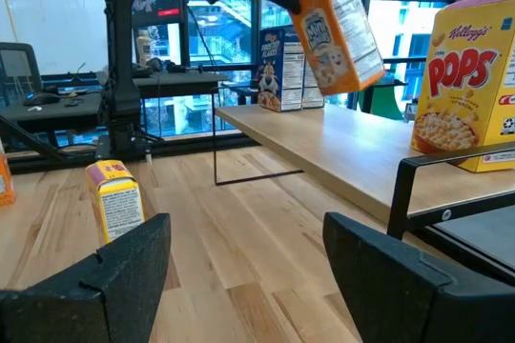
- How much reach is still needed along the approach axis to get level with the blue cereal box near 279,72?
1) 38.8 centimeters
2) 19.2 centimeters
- 1) 38.8 centimeters
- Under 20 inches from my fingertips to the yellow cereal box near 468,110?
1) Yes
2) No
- 1) Yes
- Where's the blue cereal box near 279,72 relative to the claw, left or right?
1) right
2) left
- 1) right
